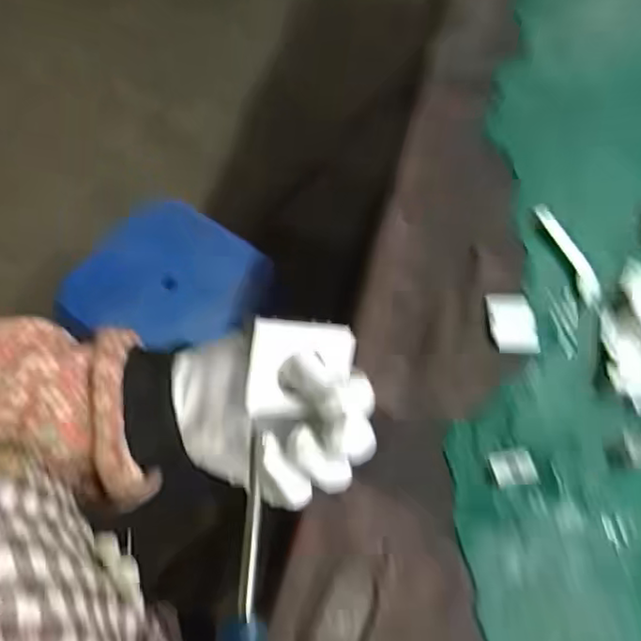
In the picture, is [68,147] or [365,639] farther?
[68,147]

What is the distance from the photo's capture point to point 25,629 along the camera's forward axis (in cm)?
18.3

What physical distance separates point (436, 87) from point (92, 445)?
1.999 ft

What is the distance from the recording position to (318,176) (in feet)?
5.828

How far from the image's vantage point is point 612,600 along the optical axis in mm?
504

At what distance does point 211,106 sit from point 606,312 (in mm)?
1457

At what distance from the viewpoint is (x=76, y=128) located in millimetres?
1785

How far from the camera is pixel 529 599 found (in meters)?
0.499

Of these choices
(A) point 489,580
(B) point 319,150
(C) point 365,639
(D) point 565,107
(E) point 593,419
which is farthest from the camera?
(B) point 319,150

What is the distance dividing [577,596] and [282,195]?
1454 millimetres

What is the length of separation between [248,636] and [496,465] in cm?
35.9

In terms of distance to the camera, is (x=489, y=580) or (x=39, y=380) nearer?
(x=39, y=380)

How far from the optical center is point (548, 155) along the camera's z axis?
0.699 meters

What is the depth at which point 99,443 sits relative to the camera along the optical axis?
342 millimetres

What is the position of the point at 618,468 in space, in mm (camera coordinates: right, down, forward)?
(252, 126, 546)

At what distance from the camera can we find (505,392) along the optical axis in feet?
1.894

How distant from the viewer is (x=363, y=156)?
1.725 metres

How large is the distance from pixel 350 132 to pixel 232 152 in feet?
1.103

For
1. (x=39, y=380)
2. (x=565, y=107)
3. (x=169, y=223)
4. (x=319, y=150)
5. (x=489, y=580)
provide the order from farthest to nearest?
(x=319, y=150)
(x=169, y=223)
(x=565, y=107)
(x=489, y=580)
(x=39, y=380)

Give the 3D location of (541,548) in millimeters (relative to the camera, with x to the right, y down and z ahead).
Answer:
(180, 186, 519)

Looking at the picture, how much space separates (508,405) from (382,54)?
1.341 metres

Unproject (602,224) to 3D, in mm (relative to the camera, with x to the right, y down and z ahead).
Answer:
(289, -98, 672)

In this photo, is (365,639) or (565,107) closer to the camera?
(365,639)
